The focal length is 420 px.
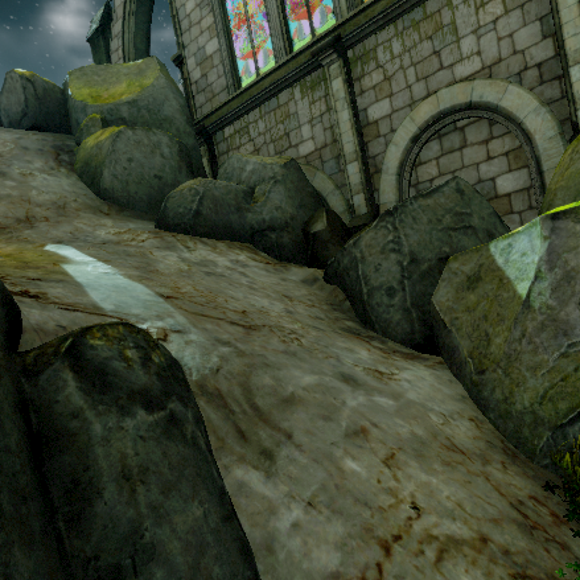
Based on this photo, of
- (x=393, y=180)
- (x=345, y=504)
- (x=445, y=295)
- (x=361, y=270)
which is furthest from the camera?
(x=393, y=180)

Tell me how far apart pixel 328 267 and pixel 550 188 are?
3.81 meters

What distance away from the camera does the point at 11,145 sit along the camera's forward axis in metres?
10.9

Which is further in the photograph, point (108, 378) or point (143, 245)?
point (143, 245)

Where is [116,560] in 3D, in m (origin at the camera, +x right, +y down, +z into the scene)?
(-0.61, 0.97, 1.50)

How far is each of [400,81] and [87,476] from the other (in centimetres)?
1063

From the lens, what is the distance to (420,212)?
22.3ft

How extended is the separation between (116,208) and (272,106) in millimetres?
5503

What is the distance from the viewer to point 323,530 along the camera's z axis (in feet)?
8.48

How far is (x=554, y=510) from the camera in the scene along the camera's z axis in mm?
3052

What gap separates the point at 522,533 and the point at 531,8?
9.47 m

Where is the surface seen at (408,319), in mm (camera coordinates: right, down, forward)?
(1800, 448, 6187)

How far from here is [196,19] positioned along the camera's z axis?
1483 centimetres

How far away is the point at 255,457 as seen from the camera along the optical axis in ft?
9.89

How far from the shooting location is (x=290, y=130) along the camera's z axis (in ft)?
40.2

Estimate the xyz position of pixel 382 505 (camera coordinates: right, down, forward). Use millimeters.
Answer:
(651, 1505, 2802)

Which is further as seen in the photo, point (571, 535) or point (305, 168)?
point (305, 168)

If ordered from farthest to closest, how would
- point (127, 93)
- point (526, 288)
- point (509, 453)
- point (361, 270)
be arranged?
1. point (127, 93)
2. point (361, 270)
3. point (526, 288)
4. point (509, 453)

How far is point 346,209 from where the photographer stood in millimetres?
11036

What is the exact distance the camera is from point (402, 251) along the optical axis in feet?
21.4

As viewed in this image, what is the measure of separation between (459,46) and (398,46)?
1470 mm

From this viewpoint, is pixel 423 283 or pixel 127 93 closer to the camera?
pixel 423 283

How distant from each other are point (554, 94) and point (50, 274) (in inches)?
355
